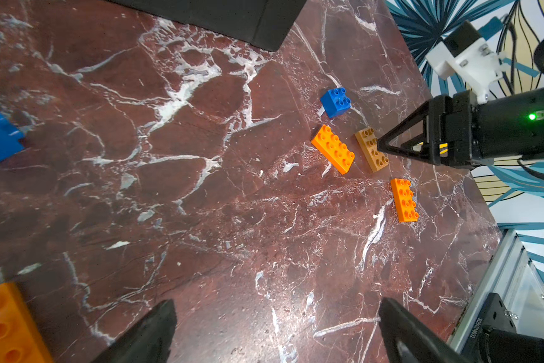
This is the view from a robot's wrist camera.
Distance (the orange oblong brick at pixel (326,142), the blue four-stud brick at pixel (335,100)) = 64 mm.
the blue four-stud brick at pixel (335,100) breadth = 38 mm.
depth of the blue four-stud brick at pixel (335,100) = 302 mm.
